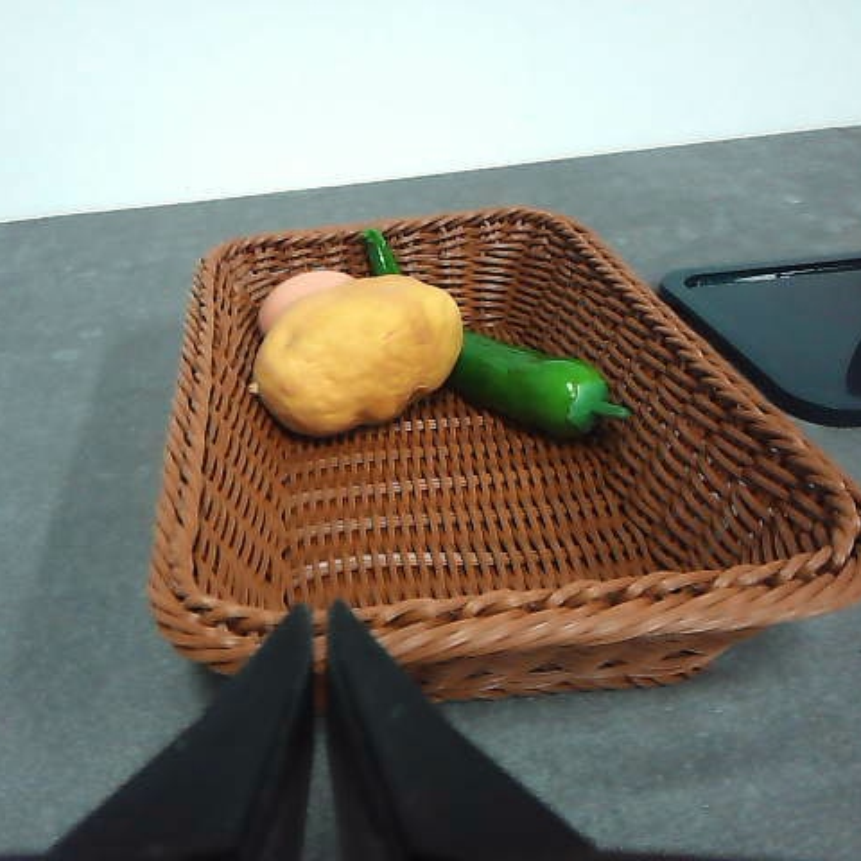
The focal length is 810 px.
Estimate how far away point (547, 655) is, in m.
0.226
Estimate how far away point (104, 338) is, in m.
0.488
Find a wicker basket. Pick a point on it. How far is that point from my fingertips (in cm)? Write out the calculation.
Where the fingertips would meet: at (326, 626), depth ≈ 12.3 cm
Wicker basket: at (515, 560), depth ≈ 29.0 cm
Forward = object depth - fingertip depth = 29.0 - 12.3 = 16.7 cm
Right of the fingertips ≈ 6.8 cm
Down from the fingertips ≈ 1.6 cm
Total distance = √(forward² + right² + down²) = √(16.7² + 6.8² + 1.6²) = 18.1 cm
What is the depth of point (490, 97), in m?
0.687
